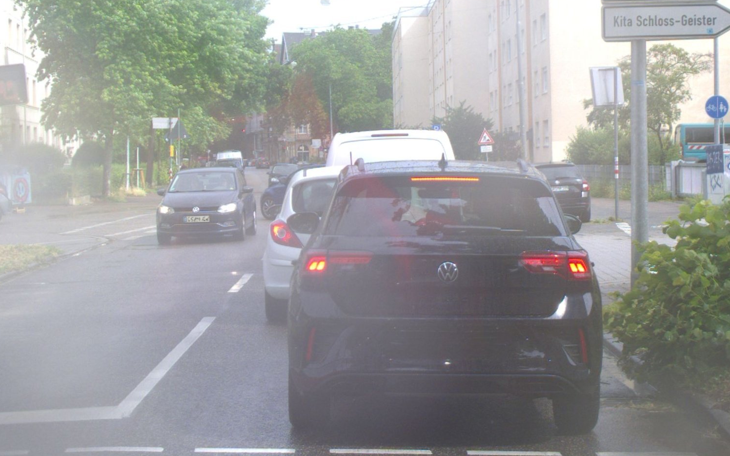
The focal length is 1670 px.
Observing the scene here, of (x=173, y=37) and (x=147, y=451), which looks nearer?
(x=147, y=451)

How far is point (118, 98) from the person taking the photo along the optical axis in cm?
6404

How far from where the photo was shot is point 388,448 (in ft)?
29.5

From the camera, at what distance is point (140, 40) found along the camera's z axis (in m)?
66.4

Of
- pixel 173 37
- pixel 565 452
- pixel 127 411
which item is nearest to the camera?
pixel 565 452

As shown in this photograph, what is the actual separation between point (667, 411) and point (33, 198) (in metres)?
46.9

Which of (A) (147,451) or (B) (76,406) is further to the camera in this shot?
(B) (76,406)

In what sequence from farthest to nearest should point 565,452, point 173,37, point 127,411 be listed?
point 173,37, point 127,411, point 565,452

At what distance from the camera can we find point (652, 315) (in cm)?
1120

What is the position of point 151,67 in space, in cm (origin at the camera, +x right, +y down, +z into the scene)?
(-831, -621, 6488)

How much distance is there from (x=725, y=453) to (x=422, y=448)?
2532 mm

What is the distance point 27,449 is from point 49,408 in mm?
1624

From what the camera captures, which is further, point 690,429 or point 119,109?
point 119,109

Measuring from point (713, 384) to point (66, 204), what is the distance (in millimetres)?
50892

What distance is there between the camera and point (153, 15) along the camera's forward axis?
65.9 metres

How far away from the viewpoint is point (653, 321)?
11095 mm

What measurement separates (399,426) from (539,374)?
803 mm

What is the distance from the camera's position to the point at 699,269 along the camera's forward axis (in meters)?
10.9

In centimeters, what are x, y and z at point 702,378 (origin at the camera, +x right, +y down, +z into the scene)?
(214, 95, 1060)

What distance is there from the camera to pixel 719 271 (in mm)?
10757

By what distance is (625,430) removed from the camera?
8957mm

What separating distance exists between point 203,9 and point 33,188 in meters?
13.1

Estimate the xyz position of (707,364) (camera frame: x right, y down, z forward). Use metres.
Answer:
(2.20, 0.87, 10.76)
